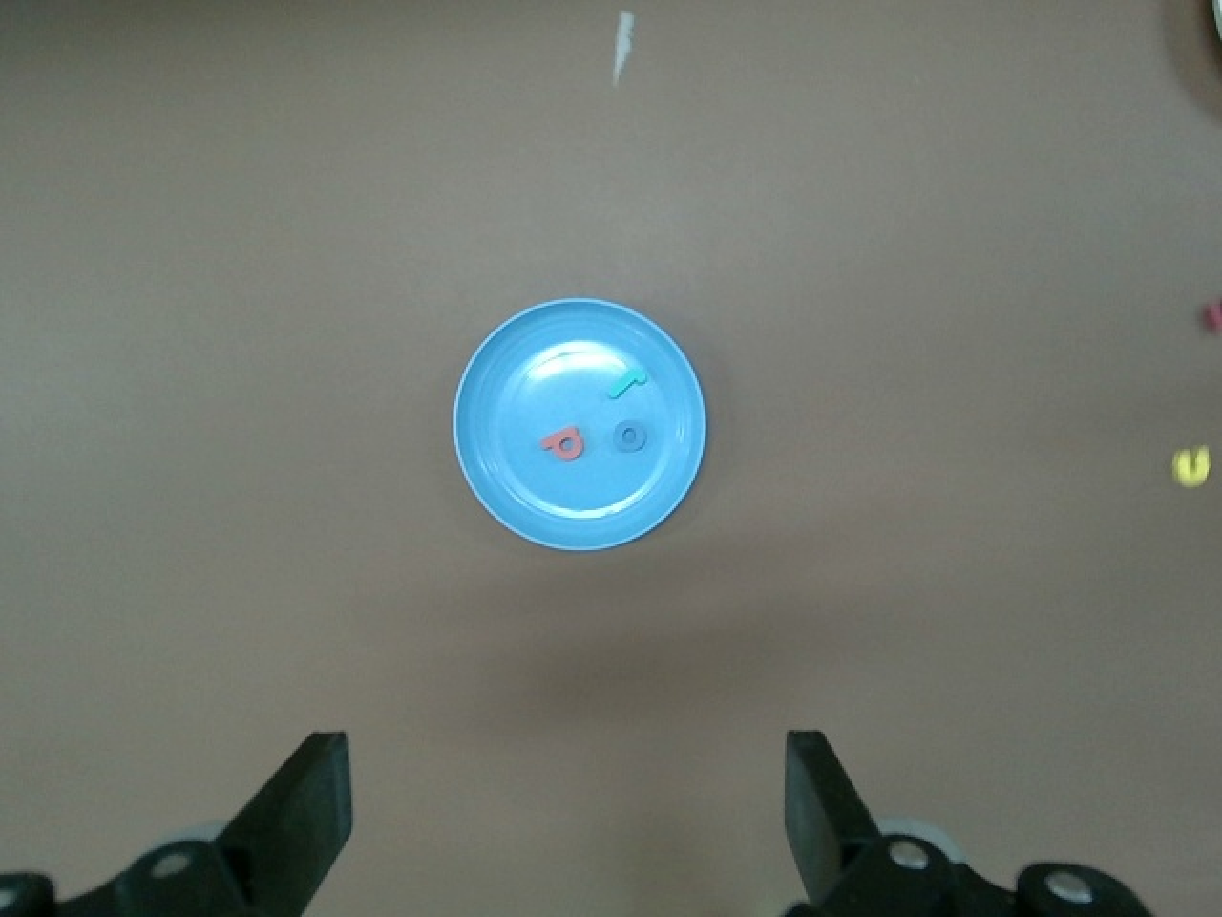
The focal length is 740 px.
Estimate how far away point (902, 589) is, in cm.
61.1
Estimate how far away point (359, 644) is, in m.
0.62
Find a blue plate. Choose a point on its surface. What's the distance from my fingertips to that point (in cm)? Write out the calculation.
Where the fingertips would meet: at (570, 746), depth ~ 16.4 cm
Blue plate: at (579, 405), depth ~ 59.2 cm
Ahead = object depth - fingertip depth = 59.2 - 16.4 = 42.8 cm
Right of the fingertips ~ -2.0 cm
Down from the fingertips ~ -11.1 cm
Straight-line distance = sqrt(ahead**2 + right**2 + down**2) = sqrt(42.8**2 + (-2.0)**2 + (-11.1)**2) = 44.3 cm
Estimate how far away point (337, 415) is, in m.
0.60
